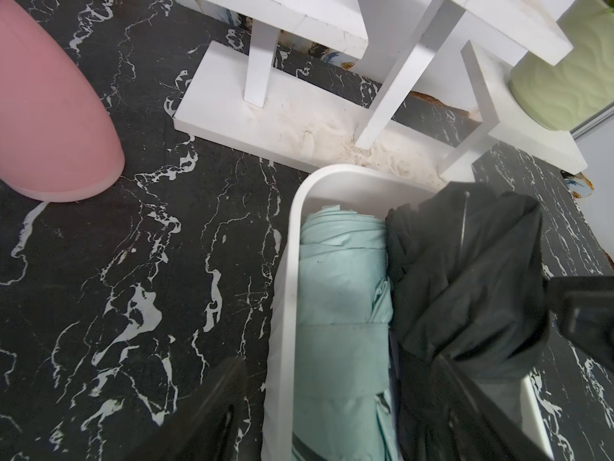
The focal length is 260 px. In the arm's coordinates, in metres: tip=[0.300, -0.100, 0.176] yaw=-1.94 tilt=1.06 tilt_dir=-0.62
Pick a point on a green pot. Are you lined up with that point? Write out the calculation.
Green pot: at (565, 92)
Spot straight below the gripper: (265, 380)
Error right in the image ≈ 0.236 m
Error up in the image ≈ 0.239 m
Image right, in the arm's axes = (cos(yaw), sin(yaw)) = (cos(-1.94), sin(-1.94)) = (-0.361, -0.933)
Image up, in the arm's axes = (-sin(yaw), cos(yaw)) = (0.933, -0.361)
Move = error right × image right + error up × image up = 0.236 × (-0.361, -0.933) + 0.239 × (0.933, -0.361) = (0.138, -0.306) m
Target = tip + move = (0.300, -0.100) + (0.138, -0.306) = (0.438, -0.406) m
Distance to move = √(0.138² + (-0.306)²) = 0.336 m
Lined up (within 0.02 m)? 0.336 ≥ 0.02, so no
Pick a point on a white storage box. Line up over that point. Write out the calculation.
White storage box: at (367, 191)
Spot straight below the gripper: (265, 380)
Error right in the image ≈ 0.040 m
Error up in the image ≈ 0.116 m
Image right, in the arm's axes = (cos(yaw), sin(yaw)) = (cos(-1.94), sin(-1.94)) = (-0.361, -0.933)
Image up, in the arm's axes = (-sin(yaw), cos(yaw)) = (0.933, -0.361)
Move = error right × image right + error up × image up = 0.040 × (-0.361, -0.933) + 0.116 × (0.933, -0.361) = (0.094, -0.079) m
Target = tip + move = (0.300, -0.100) + (0.094, -0.079) = (0.394, -0.179) m
Distance to move = √(0.094² + (-0.079)²) = 0.123 m
Lined up to begin with (within 0.02 m)? 0.123 ≥ 0.02, so no
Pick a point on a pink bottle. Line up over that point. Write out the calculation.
Pink bottle: at (50, 146)
Spot straight below the gripper: (265, 380)
Error right in the image ≈ -0.174 m
Error up in the image ≈ 0.128 m
Image right, in the arm's axes = (cos(yaw), sin(yaw)) = (cos(-1.94), sin(-1.94)) = (-0.361, -0.933)
Image up, in the arm's axes = (-sin(yaw), cos(yaw)) = (0.933, -0.361)
Move = error right × image right + error up × image up = -0.174 × (-0.361, -0.933) + 0.128 × (0.933, -0.361) = (0.182, 0.116) m
Target = tip + move = (0.300, -0.100) + (0.182, 0.116) = (0.482, 0.016) m
Distance to move = √(0.182² + 0.116²) = 0.216 m
Lined up to begin with (within 0.02 m)? 0.216 ≥ 0.02, so no
